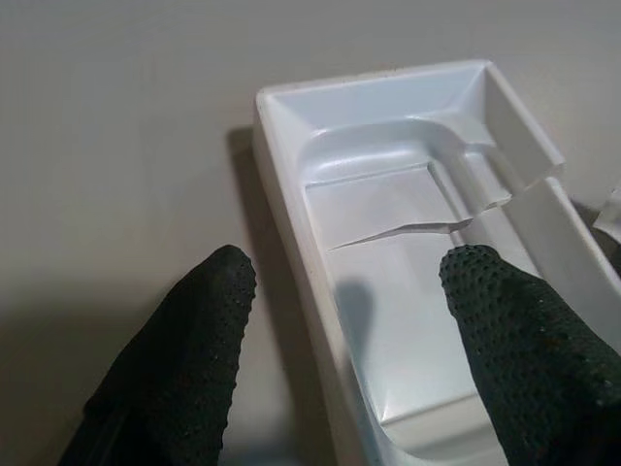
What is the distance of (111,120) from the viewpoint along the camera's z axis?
15.8 cm

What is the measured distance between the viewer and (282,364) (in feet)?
0.42

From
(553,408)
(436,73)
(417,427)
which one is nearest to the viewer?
(553,408)

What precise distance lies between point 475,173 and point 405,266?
49 mm

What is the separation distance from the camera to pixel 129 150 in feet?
0.51

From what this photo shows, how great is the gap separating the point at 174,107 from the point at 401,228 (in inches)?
4.32

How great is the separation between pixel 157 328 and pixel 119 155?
10.8 centimetres

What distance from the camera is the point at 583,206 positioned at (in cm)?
19.7

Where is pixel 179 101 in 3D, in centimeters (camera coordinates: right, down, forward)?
(-5.8, -5.8, 17.0)

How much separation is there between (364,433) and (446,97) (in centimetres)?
13.4

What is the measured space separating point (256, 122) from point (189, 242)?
0.05 m

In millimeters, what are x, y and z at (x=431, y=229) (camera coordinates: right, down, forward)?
(50, -2, 166)

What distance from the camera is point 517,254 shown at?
15.3cm

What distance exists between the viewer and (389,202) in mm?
164

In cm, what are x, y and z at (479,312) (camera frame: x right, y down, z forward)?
(3.5, 1.6, 8.3)

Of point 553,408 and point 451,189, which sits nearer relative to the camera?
point 553,408

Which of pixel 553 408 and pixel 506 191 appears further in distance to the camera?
pixel 506 191

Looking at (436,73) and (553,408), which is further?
(436,73)

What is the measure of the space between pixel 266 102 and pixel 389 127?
5.3 cm

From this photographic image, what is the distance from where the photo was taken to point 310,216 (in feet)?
0.50

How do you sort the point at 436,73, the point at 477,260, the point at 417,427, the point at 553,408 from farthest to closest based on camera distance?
the point at 436,73, the point at 417,427, the point at 477,260, the point at 553,408

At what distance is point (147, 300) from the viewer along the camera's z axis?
0.13 m

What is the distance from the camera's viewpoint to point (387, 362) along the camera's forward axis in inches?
5.31
